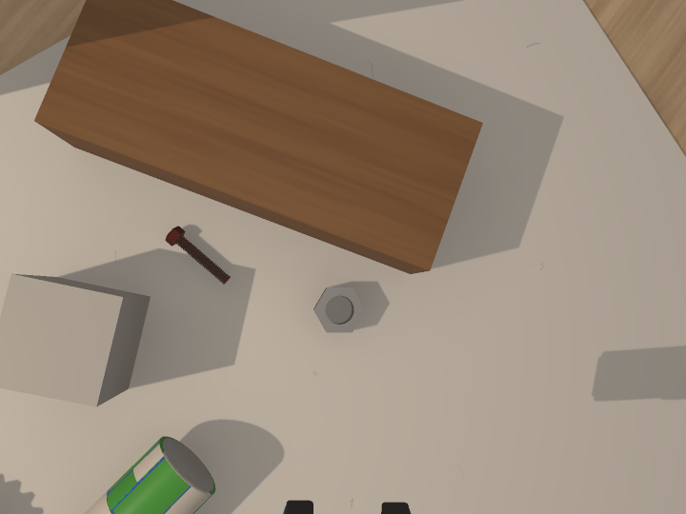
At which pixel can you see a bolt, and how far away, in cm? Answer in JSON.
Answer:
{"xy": [195, 253], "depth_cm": 21.1}

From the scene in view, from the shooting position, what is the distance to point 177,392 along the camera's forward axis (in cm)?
21.1

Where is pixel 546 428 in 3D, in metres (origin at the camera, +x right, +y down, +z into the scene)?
(0.077, 0.065, 0.221)

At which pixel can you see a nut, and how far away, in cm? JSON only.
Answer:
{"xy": [353, 316], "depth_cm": 21.0}

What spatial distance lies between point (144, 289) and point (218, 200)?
0.042m

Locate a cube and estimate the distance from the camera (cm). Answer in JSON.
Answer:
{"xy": [69, 339], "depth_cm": 17.7}

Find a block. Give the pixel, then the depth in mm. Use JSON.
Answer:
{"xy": [261, 128], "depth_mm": 187}

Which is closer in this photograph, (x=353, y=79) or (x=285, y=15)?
(x=353, y=79)

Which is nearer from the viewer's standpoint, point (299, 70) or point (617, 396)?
point (299, 70)

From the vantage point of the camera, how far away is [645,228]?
0.229 meters

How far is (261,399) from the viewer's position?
0.701 feet

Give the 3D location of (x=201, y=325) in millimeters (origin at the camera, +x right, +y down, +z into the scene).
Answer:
(-52, 25, 214)

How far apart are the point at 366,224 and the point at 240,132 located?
1.95 inches

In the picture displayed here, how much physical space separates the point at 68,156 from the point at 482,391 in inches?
6.95

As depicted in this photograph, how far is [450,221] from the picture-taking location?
0.733 ft

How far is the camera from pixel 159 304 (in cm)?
21.3

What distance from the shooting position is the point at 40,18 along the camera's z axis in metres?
0.217

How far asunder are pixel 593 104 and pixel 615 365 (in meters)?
0.103

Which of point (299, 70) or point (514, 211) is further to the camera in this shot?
point (514, 211)

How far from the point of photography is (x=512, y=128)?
0.228 metres

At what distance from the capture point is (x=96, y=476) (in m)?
0.207
